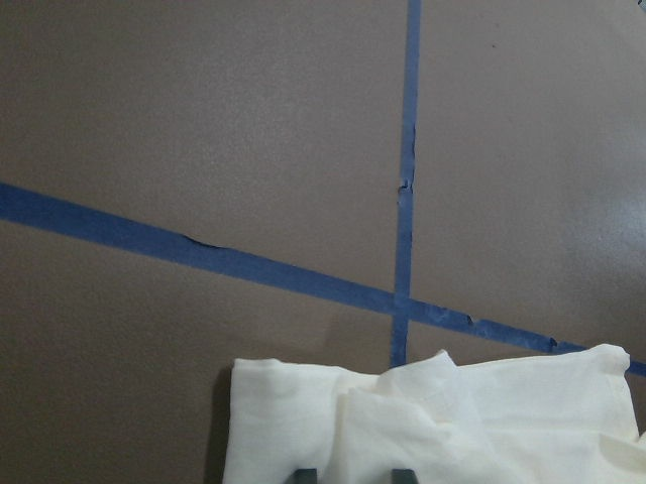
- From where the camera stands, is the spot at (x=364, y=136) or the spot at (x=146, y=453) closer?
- the spot at (x=146, y=453)
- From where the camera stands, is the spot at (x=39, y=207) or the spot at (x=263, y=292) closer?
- the spot at (x=39, y=207)
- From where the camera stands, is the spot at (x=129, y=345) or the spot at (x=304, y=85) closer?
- the spot at (x=129, y=345)
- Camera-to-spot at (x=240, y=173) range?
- 17.3 cm
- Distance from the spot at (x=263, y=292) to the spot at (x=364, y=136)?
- 9.1 cm
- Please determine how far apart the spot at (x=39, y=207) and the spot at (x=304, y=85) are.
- 11.4 cm
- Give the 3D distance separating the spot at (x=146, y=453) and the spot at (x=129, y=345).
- 3.1 cm
